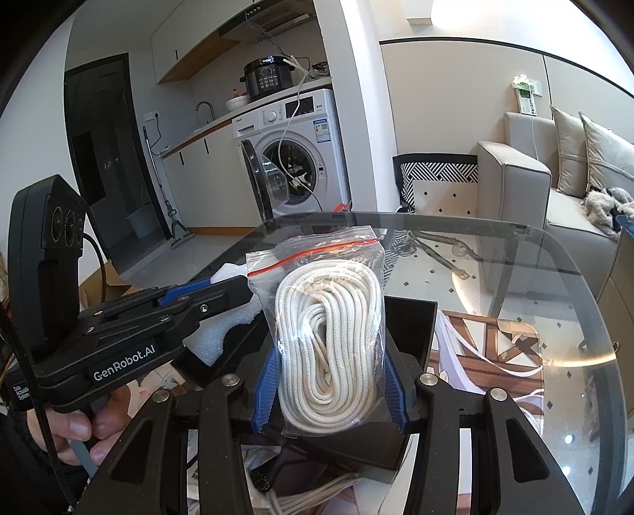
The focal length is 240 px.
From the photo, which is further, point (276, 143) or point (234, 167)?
point (234, 167)

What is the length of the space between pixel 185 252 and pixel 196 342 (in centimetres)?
198.7

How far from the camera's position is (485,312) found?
238 millimetres

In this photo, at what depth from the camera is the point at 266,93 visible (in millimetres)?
1002

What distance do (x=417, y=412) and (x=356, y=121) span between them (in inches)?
42.53

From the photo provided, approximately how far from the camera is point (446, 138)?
1.16m

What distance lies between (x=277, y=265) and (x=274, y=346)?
0.160 feet

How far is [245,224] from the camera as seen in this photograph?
170.2 cm

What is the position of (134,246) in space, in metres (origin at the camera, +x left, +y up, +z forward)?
(2.278, 0.333, 2.168)

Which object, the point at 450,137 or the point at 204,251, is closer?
the point at 450,137

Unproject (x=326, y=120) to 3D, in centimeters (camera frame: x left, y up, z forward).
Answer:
(1.2, 66.6, 89.8)

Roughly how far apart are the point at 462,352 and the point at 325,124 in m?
1.03

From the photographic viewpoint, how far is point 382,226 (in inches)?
19.21

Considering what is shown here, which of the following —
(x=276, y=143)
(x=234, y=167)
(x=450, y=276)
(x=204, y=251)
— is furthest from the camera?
(x=204, y=251)

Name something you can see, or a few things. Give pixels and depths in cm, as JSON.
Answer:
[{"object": "foam", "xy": [216, 341], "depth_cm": 14.7}, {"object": "black box", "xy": [412, 321], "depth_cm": 17.3}]

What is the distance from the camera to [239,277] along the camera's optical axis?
149 millimetres

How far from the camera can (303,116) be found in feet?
3.02

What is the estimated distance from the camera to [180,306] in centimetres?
10.7
